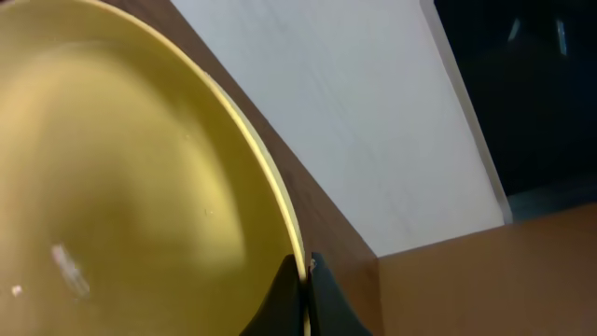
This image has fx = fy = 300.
Distance from the jaw tips to the yellow plate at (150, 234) along the approach axis (inches)? Answer in JSON. -> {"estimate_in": 1.3}
So is the yellow plate left of the fingers, or right of them? Answer in JSON. -> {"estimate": "left"}
